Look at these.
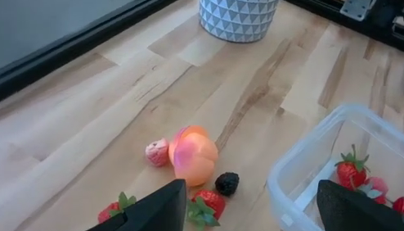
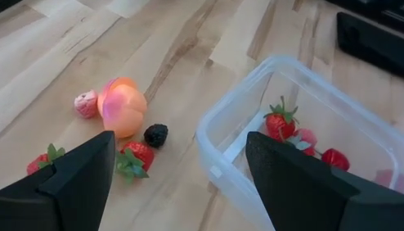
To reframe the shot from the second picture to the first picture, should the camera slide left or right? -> left
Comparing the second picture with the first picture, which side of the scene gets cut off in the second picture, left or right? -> left
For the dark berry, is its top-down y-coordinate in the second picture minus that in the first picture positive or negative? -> negative
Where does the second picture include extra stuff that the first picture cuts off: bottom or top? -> bottom
